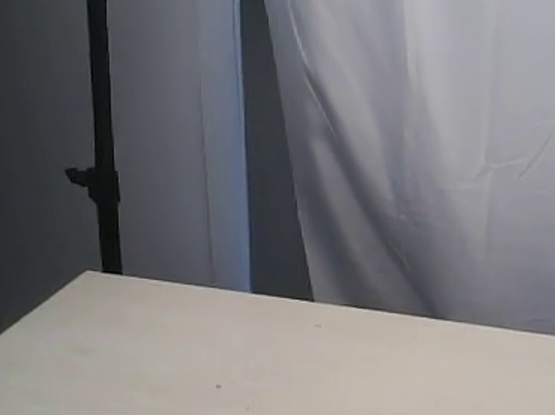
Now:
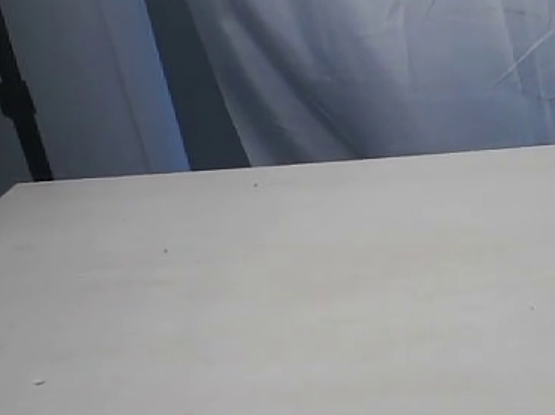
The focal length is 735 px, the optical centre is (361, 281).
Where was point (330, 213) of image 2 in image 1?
[386, 377]
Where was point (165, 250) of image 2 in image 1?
[216, 384]
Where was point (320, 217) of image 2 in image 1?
[375, 379]
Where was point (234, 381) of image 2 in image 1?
out of view
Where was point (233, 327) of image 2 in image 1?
out of view
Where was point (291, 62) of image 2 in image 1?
[372, 195]
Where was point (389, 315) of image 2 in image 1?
out of view
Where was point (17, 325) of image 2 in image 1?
out of view
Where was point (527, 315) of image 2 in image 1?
out of view
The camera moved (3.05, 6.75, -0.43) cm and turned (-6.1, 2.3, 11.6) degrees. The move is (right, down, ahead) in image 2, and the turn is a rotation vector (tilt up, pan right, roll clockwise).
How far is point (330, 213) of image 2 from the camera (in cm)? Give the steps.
Match in image 1: (386, 377)
Lens distortion: small
Corrected for the turn = (386, 377) rotated by (6.1, -2.3, -11.6) degrees = (367, 295)
Parallax in y = 295 - 213 = 82 px
Pixels from centre = 295 - 281 = 14 px
Depth = (focal length * move down - pixels from centre * move ahead) / parallax = (735 * 6.75 - 14 * (-0.43)) / 82 = (4961.25 - (-6.02)) / 82 = 4967.27 / 82 = 60.6 cm
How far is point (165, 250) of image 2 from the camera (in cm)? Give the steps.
Match in image 1: (216, 384)
Lens distortion: small
Corrected for the turn = (216, 384) rotated by (6.1, -2.3, -11.6) degrees = (203, 336)
Parallax in y = 336 - 250 = 86 px
Pixels from centre = 336 - 281 = 55 px
Depth = (focal length * move down - pixels from centre * move ahead) / parallax = (735 * 6.75 - 55 * (-0.43)) / 86 = (4961.25 - (-23.65)) / 86 = 4984.9 / 86 = 58.0 cm
